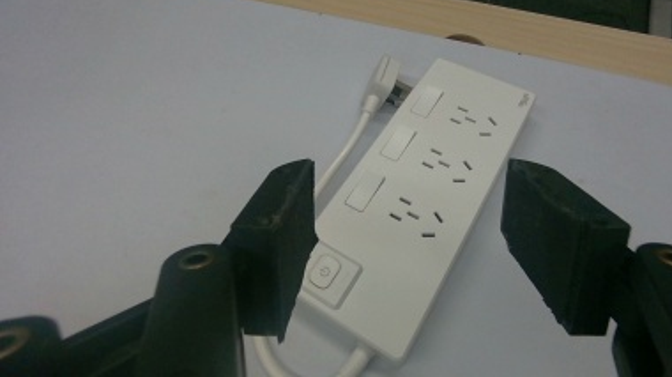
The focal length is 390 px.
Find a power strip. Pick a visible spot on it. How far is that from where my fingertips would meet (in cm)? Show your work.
Where the fingertips would meet: pixel (404, 186), depth: about 11.2 cm
Power strip: pixel (442, 172), depth: about 25.6 cm
Ahead = object depth - fingertip depth = 25.6 - 11.2 = 14.4 cm
Right of the fingertips: about 3.7 cm
Down from the fingertips: about -0.1 cm
Distance = sqrt(ahead^2 + right^2 + down^2) = sqrt(14.4^2 + 3.7^2 + (-0.1)^2) = 14.9 cm
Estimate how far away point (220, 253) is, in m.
0.068
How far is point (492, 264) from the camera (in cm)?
24.7
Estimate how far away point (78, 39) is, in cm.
38.9
